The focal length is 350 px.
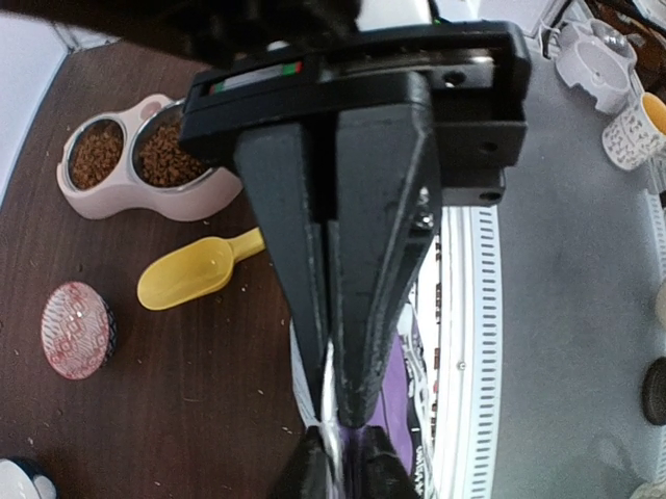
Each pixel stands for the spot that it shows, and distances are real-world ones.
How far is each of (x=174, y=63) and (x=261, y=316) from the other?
0.46 meters

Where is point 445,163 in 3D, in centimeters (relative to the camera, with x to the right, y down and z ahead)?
(3.3, -3.1, 10.6)

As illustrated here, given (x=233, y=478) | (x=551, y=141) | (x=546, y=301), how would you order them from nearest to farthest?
(x=233, y=478)
(x=546, y=301)
(x=551, y=141)

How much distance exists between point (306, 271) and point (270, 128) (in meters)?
0.04

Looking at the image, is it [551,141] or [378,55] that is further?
[551,141]

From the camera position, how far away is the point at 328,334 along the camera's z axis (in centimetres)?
8.6

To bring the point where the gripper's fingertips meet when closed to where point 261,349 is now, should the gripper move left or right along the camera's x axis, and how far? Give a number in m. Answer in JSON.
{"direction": "left", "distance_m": 0.094}

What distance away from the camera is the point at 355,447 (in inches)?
3.29

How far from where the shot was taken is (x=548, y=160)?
457mm

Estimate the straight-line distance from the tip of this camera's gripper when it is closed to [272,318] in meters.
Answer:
0.31

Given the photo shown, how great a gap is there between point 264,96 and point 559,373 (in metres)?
0.47

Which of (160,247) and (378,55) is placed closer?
(378,55)

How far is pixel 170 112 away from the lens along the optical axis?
39.8 cm

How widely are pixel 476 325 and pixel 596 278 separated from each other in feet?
0.70

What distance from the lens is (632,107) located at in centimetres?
38.2

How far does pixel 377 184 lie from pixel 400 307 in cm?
4.9

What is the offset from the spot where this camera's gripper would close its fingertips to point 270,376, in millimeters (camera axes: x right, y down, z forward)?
(-84, 80, 285)

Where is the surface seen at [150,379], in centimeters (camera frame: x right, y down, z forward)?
(-23.7, 14.8, 37.1)

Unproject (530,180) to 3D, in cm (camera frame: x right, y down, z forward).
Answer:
(27.0, -11.5, 44.7)

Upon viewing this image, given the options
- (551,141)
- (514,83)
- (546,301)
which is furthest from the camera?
(551,141)

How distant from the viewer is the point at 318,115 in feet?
0.25

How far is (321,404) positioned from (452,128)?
0.264 ft

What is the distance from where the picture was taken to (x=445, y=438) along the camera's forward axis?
0.36 metres

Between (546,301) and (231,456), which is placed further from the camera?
(546,301)

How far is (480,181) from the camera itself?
0.355ft

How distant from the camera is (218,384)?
1.227 feet

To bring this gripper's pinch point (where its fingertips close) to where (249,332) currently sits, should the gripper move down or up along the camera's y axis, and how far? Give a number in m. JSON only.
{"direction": "down", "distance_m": 0.030}
